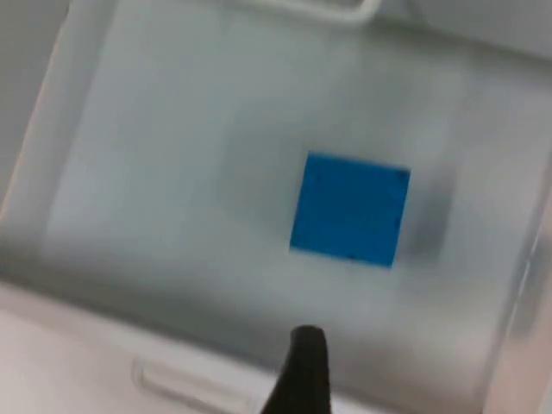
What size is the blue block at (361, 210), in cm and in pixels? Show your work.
Real size ≈ 5.0 cm
Opposite edges: (299, 198), (401, 219)
Size in pixels = √((401 - 299)² + (219 - 198)²) = 104 px
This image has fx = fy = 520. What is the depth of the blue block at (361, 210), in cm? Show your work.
Depth = focal length × real size / size in pixels = 520 × 5.0 / 104 = 25.0 cm
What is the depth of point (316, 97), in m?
0.330
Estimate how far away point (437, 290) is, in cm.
30.6
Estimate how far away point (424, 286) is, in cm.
30.6
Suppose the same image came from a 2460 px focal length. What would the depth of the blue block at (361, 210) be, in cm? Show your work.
Depth = focal length × real size / size in pixels = 2460 × 5.0 / 104 = 118.3 cm
